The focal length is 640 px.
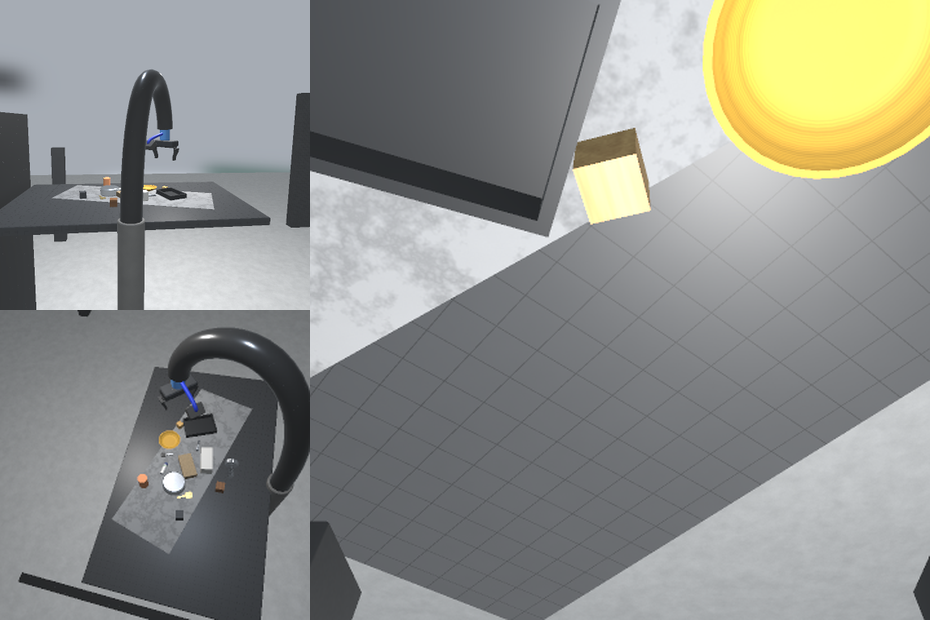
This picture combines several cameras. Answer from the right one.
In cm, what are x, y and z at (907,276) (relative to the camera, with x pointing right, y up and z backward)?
(12.1, 1.4, -27.2)

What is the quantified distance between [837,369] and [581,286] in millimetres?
129

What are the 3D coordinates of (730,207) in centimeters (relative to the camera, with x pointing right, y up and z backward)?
(4.3, 4.0, -25.2)

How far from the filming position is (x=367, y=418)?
328 mm

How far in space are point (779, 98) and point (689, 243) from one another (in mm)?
67

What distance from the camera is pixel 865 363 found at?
11.90 inches

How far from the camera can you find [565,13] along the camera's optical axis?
0.204 metres

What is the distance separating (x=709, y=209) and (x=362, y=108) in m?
0.132

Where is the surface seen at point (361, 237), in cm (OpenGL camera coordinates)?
(-10.5, 3.0, -25.9)

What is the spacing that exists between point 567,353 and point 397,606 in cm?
210.7

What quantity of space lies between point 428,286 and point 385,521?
0.184 meters

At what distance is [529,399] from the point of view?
0.318 metres

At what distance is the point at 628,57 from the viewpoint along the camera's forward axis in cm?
21.5

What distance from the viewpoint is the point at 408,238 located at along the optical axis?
0.852 ft

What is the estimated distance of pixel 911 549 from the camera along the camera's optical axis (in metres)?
1.836

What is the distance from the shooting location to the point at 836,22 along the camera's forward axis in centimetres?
20.5

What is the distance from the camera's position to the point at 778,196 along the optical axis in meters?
0.249
